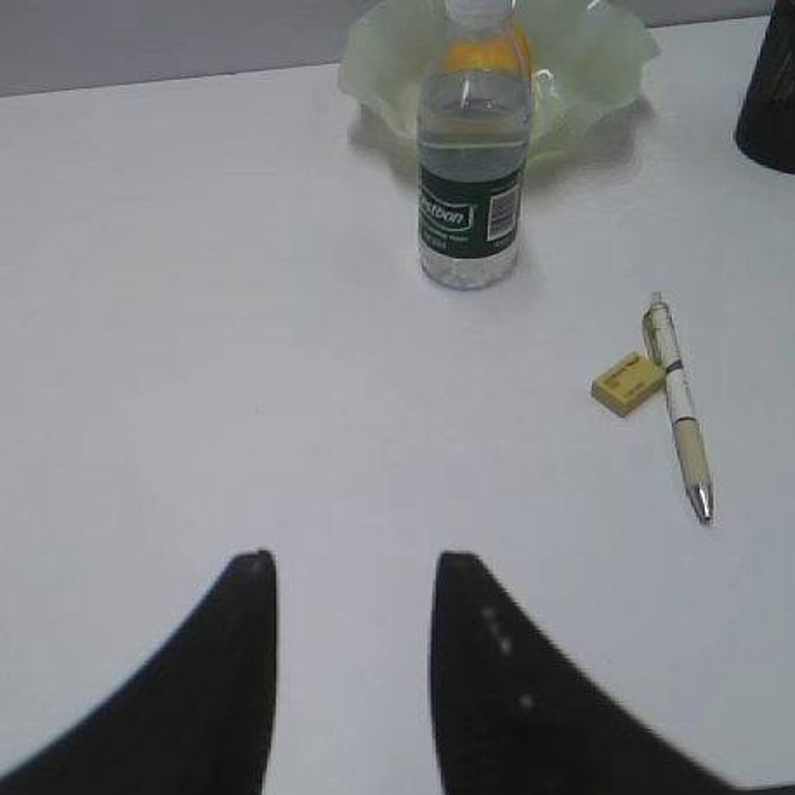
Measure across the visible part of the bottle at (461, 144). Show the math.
Physical span ≈ 5.7 cm
Edges: (417, 144), (528, 144)
Apparent span = 528 - 417 = 111 px
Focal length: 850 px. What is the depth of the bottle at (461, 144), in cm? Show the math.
Depth = focal length · physical span / apparent span = 850 · 5.7 / 111 = 43.6 cm
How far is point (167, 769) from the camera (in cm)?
6.9
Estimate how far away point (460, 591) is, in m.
0.104
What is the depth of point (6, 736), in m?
0.349
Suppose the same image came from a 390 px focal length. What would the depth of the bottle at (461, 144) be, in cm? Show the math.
Depth = focal length · physical span / apparent span = 390 · 5.7 / 111 = 20.0 cm
